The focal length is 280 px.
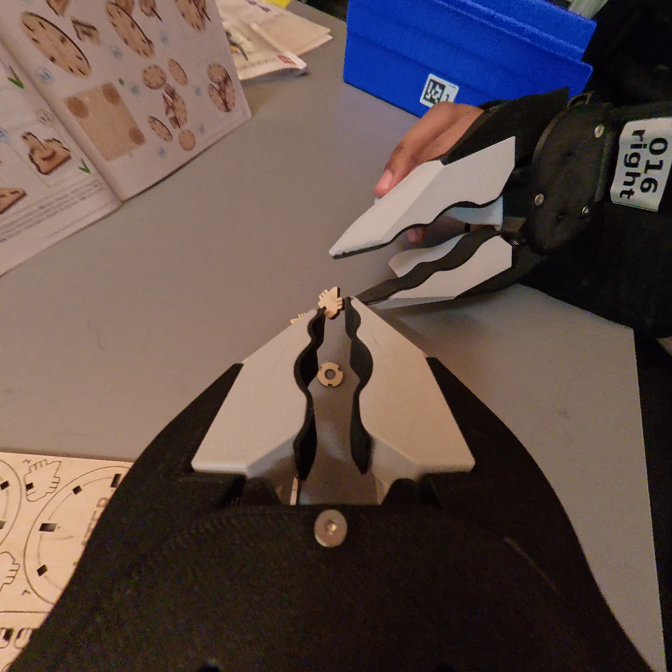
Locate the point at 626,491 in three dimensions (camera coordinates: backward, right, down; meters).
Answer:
(-0.190, 0.196, 0.105)

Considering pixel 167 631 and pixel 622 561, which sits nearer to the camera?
pixel 167 631

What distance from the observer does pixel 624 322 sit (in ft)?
0.894

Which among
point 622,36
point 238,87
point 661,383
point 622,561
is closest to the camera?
point 622,561

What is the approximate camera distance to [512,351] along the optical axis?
229 millimetres

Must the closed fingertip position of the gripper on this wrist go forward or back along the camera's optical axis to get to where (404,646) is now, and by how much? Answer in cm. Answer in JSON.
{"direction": "back", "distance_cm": 11.4}

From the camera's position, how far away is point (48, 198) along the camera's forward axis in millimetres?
190

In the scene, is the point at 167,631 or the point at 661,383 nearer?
the point at 167,631

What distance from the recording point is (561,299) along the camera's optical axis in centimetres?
27.5

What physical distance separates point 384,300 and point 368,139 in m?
0.287

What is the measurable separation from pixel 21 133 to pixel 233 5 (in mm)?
484

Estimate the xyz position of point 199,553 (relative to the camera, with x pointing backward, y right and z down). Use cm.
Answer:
(-4.7, -2.3, 3.6)

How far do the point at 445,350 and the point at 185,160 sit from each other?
0.934 ft

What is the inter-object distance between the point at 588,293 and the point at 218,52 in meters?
0.415

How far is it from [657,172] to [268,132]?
0.321m

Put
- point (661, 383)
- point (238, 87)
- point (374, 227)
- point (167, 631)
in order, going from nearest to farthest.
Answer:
point (167, 631), point (374, 227), point (661, 383), point (238, 87)

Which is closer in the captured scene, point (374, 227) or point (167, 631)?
point (167, 631)

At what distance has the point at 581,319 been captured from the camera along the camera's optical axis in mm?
261

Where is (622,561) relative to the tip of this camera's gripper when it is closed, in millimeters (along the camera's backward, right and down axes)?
(-17, 172, 150)

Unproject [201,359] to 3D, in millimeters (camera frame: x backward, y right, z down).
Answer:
(-181, -86, 15)

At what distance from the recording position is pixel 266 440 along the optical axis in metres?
0.070

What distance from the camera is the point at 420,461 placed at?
65mm

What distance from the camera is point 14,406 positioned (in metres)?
0.150

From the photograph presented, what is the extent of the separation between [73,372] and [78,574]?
159 millimetres

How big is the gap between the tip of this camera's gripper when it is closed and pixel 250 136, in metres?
0.262

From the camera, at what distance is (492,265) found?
16.6 cm

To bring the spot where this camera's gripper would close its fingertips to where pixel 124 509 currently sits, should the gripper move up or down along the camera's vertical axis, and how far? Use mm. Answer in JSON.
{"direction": "down", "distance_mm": 49}
